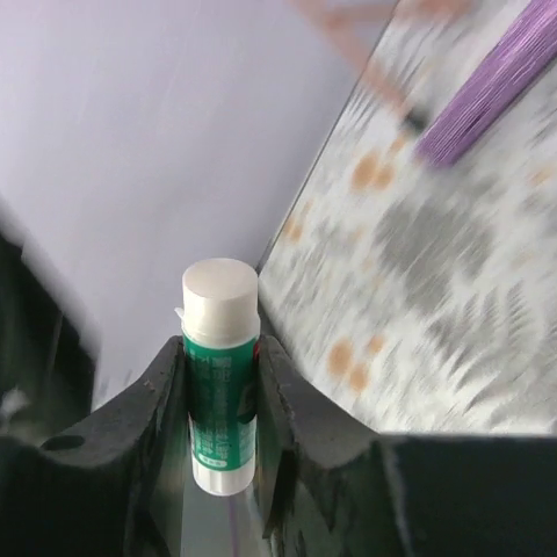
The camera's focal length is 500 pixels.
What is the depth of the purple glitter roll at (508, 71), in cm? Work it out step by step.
Actual span ≈ 4.0 cm
Edges: (489, 53), (525, 88)
Span in the image = sqrt((525 - 489)^2 + (88 - 53)^2) = 50 px
Distance = focal length * actual span / span in the image = 500 * 4.0 / 50 = 40.0 cm
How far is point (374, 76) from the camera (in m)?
0.479
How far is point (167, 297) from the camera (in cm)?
87.7
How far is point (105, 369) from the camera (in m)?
0.934
